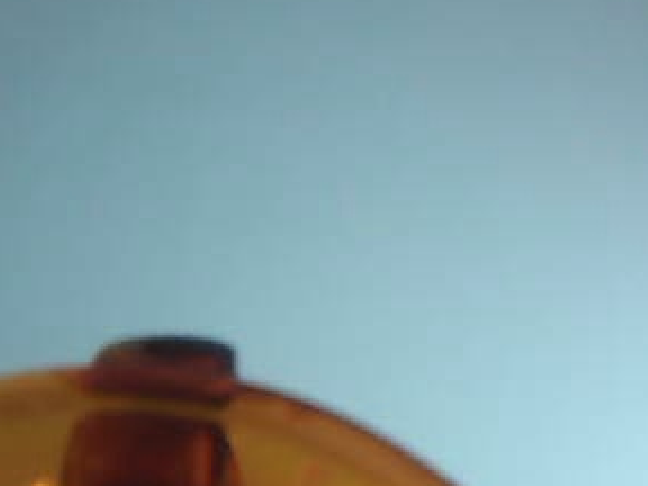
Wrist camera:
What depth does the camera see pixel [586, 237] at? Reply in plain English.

About 29.2 inches from the camera.

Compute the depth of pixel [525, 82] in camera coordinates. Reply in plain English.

Depth: 31.3 inches.

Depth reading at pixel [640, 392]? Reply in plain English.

Somewhere near 27.5 inches.

